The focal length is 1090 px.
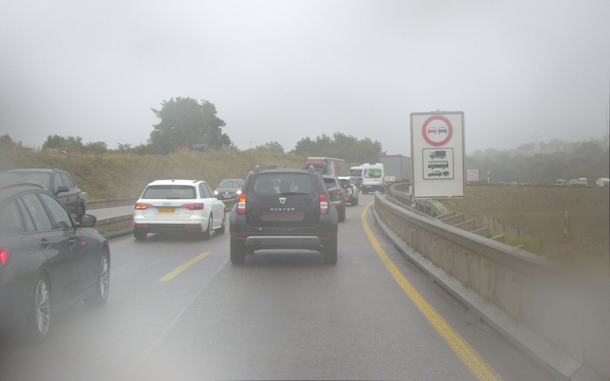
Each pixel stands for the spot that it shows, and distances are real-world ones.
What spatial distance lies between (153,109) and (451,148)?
6888 millimetres

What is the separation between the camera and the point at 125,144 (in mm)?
24317

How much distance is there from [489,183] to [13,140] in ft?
59.2

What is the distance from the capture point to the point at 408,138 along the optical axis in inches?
997

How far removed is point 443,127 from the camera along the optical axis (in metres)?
25.2

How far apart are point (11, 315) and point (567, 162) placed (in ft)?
60.9

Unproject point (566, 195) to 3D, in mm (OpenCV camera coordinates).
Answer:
(6015, 196, 24800)

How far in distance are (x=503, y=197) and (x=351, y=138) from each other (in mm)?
3765

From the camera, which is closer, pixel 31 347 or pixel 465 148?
pixel 31 347

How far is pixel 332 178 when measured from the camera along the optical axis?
2546 centimetres

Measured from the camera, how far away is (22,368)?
8339 millimetres

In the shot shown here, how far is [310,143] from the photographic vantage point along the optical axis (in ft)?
83.6

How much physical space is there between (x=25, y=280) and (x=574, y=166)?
1870 centimetres

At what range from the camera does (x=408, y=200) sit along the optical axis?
2533 centimetres

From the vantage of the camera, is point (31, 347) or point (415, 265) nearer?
point (31, 347)

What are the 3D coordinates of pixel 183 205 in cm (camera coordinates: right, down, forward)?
(-270, 43, 2448)

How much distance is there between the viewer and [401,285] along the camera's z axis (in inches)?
994

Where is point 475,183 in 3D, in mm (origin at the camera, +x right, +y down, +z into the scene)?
(3969, -67, 25094)

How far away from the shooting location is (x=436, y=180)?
25.2 m

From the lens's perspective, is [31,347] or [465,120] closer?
[31,347]

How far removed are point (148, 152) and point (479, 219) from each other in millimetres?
7725
